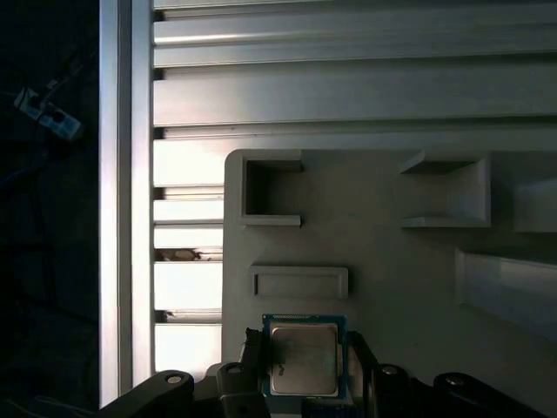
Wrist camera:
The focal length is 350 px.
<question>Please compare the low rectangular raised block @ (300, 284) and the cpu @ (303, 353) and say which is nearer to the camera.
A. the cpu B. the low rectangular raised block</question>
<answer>A</answer>
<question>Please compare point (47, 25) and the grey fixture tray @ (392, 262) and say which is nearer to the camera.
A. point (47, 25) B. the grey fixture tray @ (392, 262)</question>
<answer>B</answer>
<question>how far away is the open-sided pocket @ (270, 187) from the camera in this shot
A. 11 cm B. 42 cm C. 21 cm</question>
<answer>C</answer>
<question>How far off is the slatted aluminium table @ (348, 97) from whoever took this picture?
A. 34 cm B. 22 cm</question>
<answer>B</answer>
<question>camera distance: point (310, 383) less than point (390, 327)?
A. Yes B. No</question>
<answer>A</answer>
